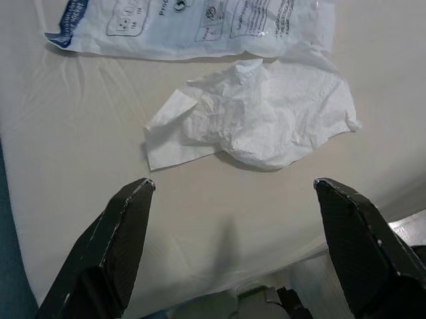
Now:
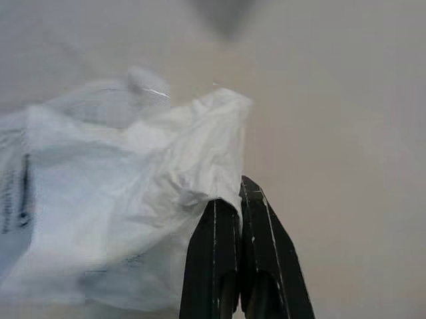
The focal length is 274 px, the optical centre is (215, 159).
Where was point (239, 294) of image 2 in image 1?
on the gripper
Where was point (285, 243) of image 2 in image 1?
on the gripper
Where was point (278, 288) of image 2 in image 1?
on the gripper
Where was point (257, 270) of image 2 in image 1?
on the gripper
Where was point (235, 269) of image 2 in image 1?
on the gripper
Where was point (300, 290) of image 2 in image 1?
on the gripper
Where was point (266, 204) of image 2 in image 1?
on the gripper
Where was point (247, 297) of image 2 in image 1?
on the gripper
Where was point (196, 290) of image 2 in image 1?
on the gripper
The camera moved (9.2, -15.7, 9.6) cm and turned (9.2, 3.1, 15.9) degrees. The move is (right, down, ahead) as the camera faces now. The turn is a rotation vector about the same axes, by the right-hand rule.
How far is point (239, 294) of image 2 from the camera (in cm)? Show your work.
Same point in image 1: it moves with the camera, so can't triangulate
Depth ≈ 7.2 cm
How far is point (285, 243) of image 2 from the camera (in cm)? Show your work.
Same point in image 1: it moves with the camera, so can't triangulate
Depth ≈ 7.0 cm
